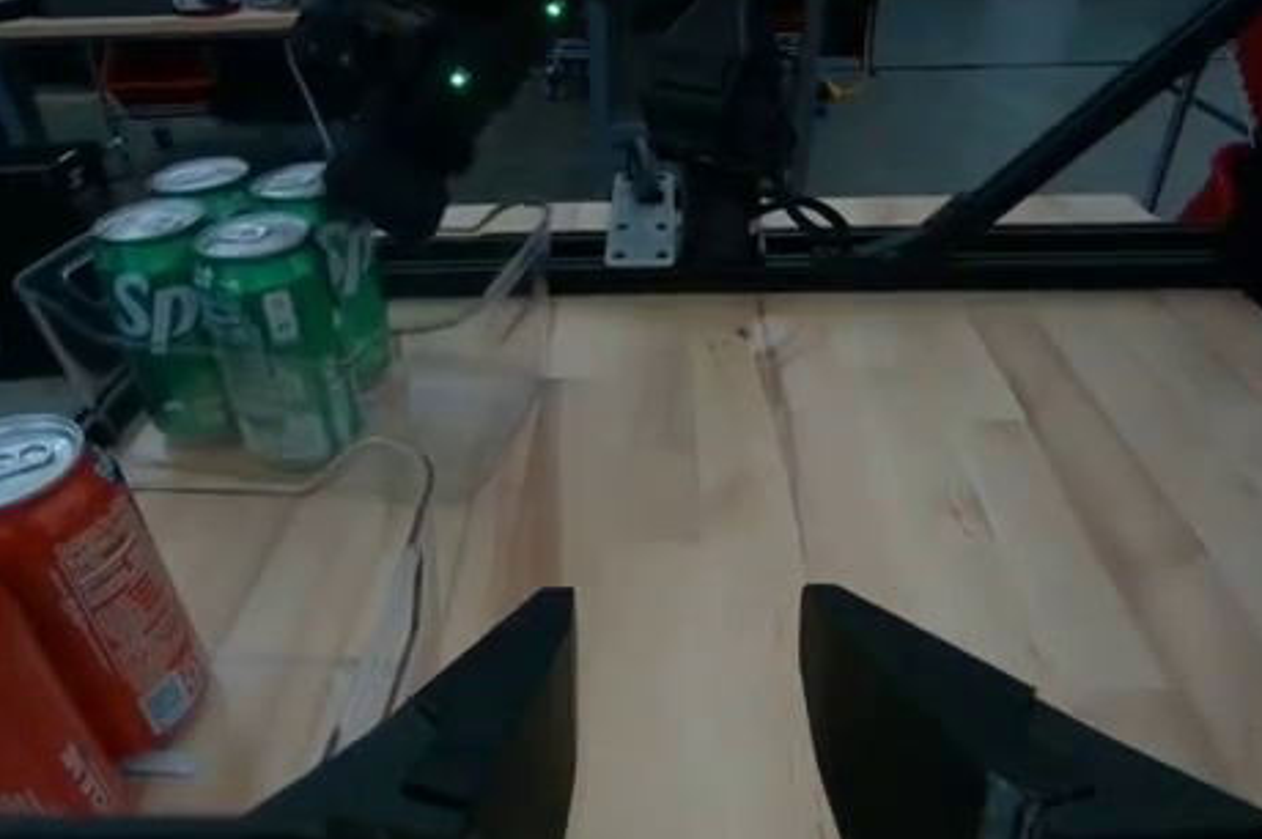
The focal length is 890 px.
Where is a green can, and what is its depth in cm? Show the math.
Position in the image: (146, 231)
Edges: (145, 204), (178, 440)
Size in pixels = sqrt((178 - 145)**2 + (440 - 204)**2) = 238 px
Physical size ~ 12.6 cm
Distance from the camera = focal length * physical size / size in pixels = 890 * 12.6 / 238 = 47.1 cm
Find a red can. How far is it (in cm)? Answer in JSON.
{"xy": [15, 494], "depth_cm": 27.2}
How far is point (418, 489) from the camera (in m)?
0.468
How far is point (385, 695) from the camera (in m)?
0.358
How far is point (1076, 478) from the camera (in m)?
0.450
